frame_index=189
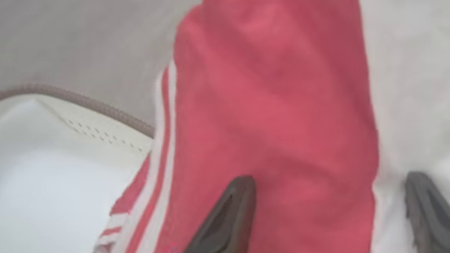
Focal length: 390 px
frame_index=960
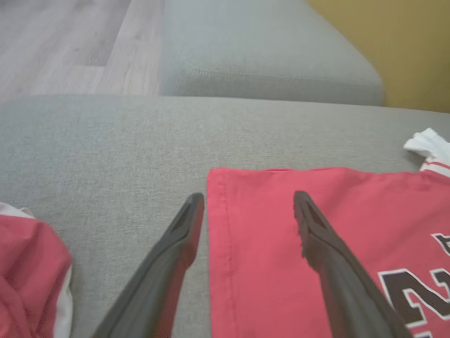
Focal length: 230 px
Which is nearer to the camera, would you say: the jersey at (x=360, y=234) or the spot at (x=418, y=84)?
the jersey at (x=360, y=234)
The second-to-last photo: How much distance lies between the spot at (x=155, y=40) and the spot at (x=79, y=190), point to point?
around 0.380 m
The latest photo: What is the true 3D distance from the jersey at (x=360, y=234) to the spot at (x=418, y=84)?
around 0.563 m
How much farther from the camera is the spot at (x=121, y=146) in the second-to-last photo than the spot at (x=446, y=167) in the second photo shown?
0.232 m
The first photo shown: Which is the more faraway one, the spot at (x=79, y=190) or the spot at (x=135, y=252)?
the spot at (x=79, y=190)
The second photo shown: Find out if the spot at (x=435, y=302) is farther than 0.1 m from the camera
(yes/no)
yes
